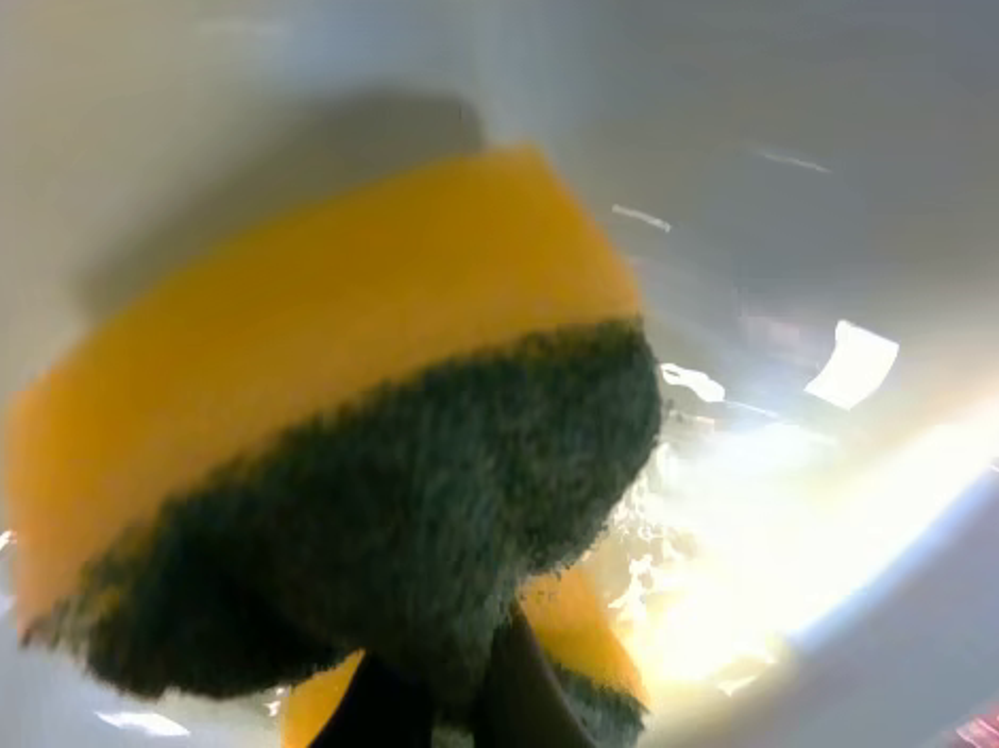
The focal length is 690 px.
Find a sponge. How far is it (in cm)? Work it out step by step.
Position in the image: (451, 426)
Opposite edges: (249, 233), (402, 670)
Apparent span = √((402 − 249)² + (670 − 233)²) = 463 px
True span ≈ 4.7 cm
Depth = focal length × true span / apparent span = 690 × 4.7 / 463 = 7.0 cm
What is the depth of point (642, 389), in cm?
7.8
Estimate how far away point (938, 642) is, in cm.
14.4
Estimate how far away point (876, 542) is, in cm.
12.5
